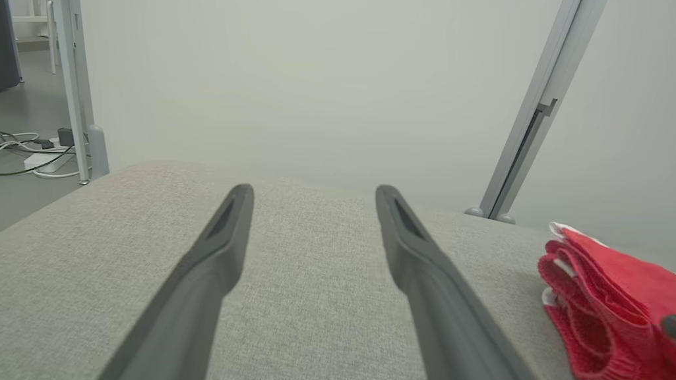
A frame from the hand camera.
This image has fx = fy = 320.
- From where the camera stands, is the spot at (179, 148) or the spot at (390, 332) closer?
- the spot at (390, 332)
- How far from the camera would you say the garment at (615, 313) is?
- 211 mm
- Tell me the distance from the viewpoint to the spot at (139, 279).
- 254 mm
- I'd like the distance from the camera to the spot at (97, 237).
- 292 mm
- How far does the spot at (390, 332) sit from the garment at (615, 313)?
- 146 mm
